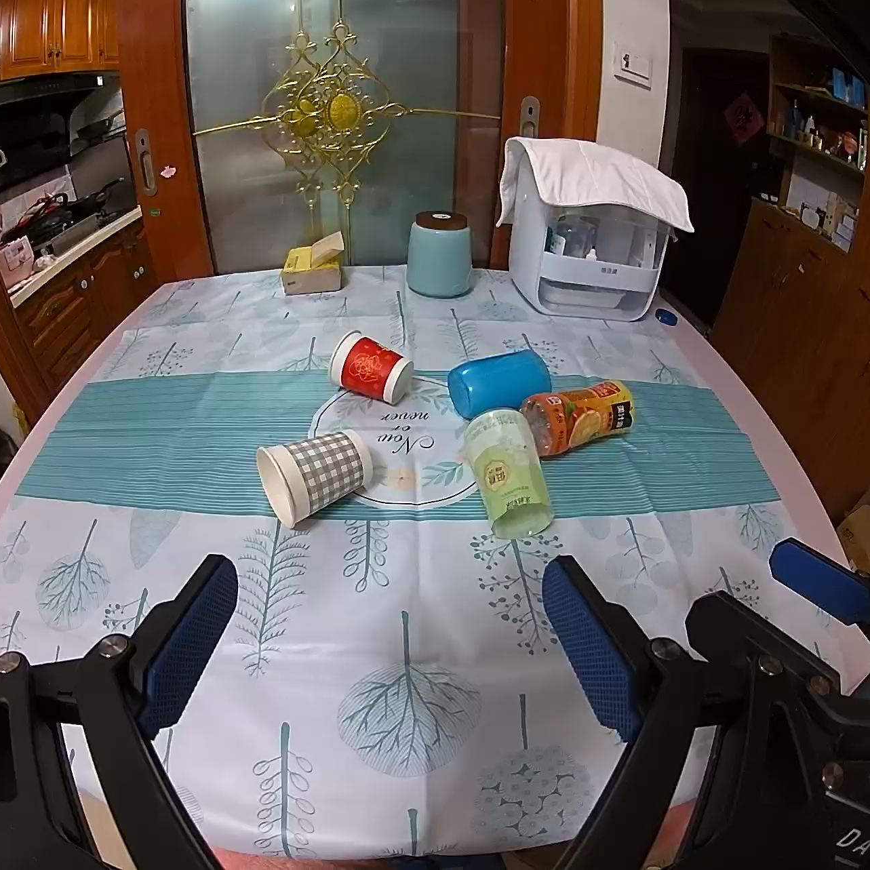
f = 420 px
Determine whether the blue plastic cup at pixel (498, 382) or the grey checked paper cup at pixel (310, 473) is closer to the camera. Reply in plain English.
Comparing the blue plastic cup at pixel (498, 382) with the grey checked paper cup at pixel (310, 473), the nearer to the camera is the grey checked paper cup.
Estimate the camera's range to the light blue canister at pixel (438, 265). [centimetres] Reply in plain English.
From the lens, the light blue canister at pixel (438, 265) is about 63.3 cm away.
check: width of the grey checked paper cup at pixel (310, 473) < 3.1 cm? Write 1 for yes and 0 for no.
0
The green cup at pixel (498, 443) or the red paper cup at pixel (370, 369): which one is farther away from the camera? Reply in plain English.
Given the green cup at pixel (498, 443) and the red paper cup at pixel (370, 369), the farther one from the lens is the red paper cup.
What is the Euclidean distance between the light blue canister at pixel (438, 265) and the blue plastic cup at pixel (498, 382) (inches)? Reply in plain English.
The Euclidean distance from the light blue canister at pixel (438, 265) to the blue plastic cup at pixel (498, 382) measures 12.2 in.
